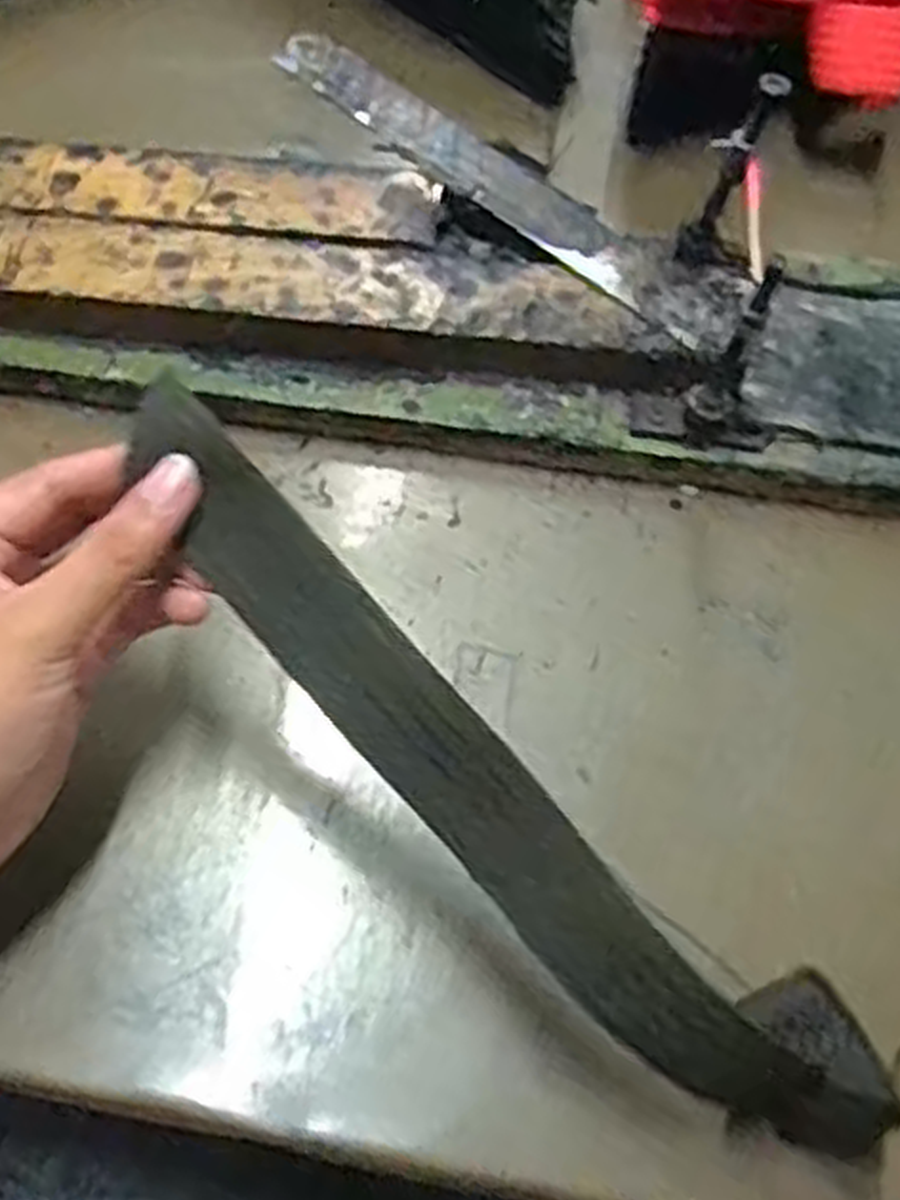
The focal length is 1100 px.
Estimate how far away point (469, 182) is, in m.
0.43
